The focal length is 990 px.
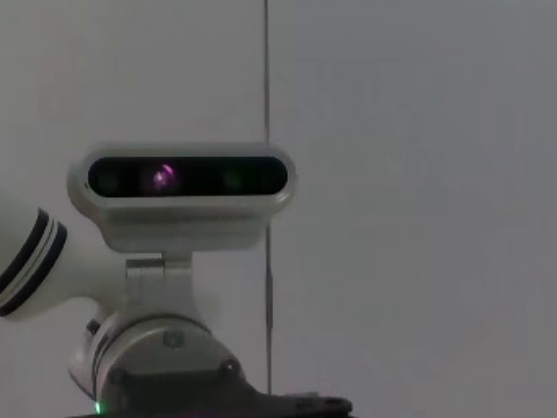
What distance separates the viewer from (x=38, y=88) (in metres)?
0.706

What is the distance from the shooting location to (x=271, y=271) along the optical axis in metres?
0.738

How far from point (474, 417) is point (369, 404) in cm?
8.6

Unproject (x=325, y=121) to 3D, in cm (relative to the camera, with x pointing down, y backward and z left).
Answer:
(-6.5, -73.9, -3.5)

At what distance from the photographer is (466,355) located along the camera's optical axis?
768 mm

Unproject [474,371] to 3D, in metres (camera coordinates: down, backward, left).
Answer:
(0.128, -0.770, -0.154)

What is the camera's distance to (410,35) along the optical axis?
745mm

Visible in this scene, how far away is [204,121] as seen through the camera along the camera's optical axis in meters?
0.725

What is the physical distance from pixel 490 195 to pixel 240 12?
23.5 centimetres

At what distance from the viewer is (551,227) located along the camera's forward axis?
77.2 centimetres

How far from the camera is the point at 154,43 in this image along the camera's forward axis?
71.7cm

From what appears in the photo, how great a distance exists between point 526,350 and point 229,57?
32.5cm

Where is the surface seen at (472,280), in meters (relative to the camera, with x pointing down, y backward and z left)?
(0.055, -0.765, -0.151)

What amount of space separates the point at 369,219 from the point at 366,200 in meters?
0.015

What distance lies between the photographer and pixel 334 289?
0.747m

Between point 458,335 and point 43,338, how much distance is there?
31.5cm

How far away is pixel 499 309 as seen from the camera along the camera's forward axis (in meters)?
0.770

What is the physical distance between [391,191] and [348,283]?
0.252ft
